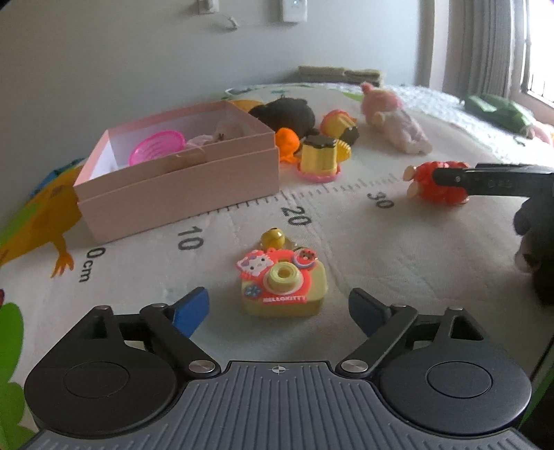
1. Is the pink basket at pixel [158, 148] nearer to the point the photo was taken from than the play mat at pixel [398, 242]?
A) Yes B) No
B
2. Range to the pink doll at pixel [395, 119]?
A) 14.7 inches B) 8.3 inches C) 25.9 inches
A
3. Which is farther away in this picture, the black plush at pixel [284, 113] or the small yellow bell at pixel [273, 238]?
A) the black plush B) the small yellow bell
A
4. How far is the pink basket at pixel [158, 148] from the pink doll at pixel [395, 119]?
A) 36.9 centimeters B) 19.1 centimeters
A
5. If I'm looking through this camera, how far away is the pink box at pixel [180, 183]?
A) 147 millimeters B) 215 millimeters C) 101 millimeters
B
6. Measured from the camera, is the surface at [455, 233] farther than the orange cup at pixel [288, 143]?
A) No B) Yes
A
